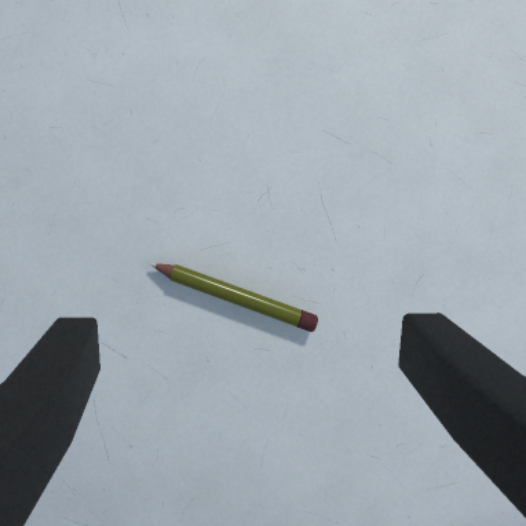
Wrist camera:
The side offset from the fingertips to point (435, 523) works out to 145 mm to the right.
Compared with the fingertips, point (492, 304) sits off to the side by 190 mm to the right.
Measured in the wrist cam image, point (435, 523)'s vertical distance from the end effector's aim line is 222 mm down.
Point (492, 304) lies ahead of the gripper tips, along the gripper axis, by 189 mm.
Along where the gripper points, the separation between its tips and the marker is 188 mm.
Along the tool axis, point (343, 240) sits beyond the tool tip by 207 mm.
The distance from the camera to point (435, 523) is 292 mm.
